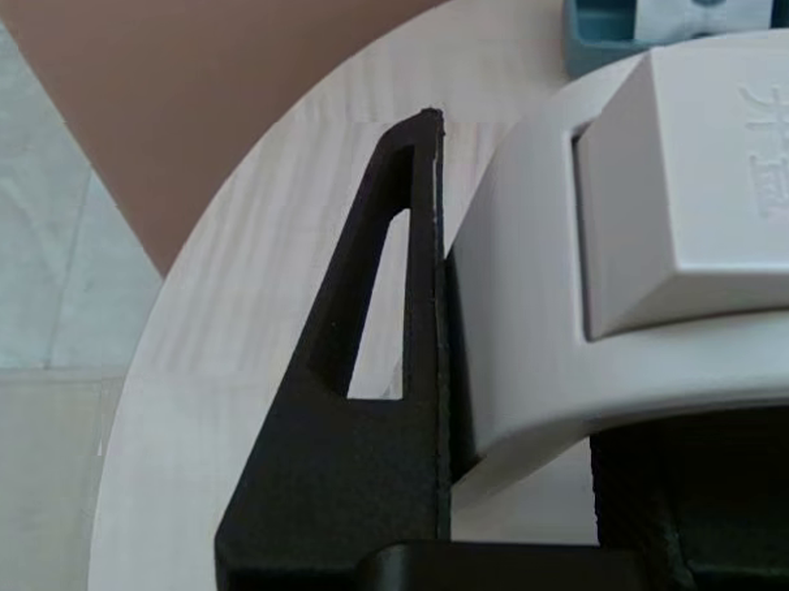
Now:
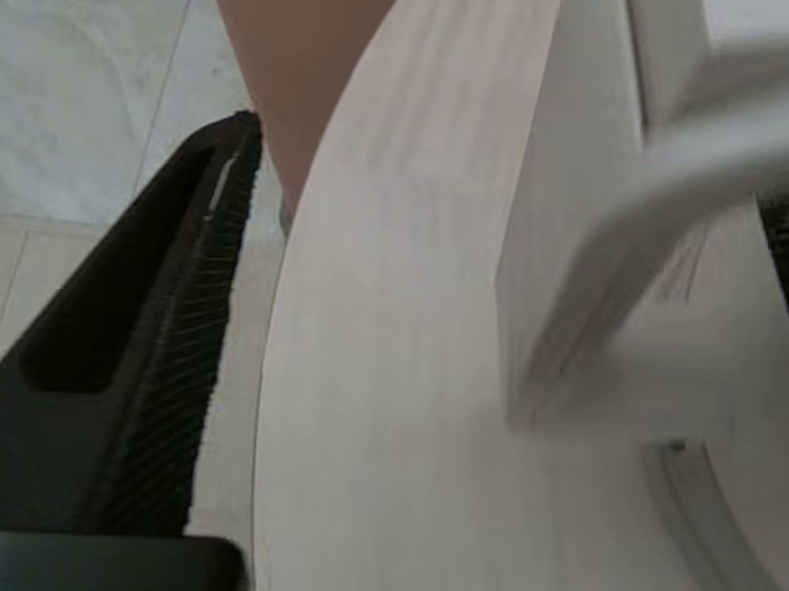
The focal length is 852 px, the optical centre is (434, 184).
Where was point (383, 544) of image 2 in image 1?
out of view
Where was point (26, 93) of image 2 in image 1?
out of view
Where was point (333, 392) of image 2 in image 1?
[141, 545]
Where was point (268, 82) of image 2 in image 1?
[157, 236]
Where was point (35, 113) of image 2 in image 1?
out of view
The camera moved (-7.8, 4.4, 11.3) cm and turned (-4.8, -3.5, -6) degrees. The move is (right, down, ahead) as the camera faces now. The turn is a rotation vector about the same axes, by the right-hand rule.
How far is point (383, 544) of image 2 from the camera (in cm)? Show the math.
Match in image 1: out of view, so can't triangulate
Estimated depth ≈ 21.4 cm
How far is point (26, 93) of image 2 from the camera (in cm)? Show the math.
Match in image 1: out of view, so can't triangulate
Estimated depth ≈ 117.4 cm
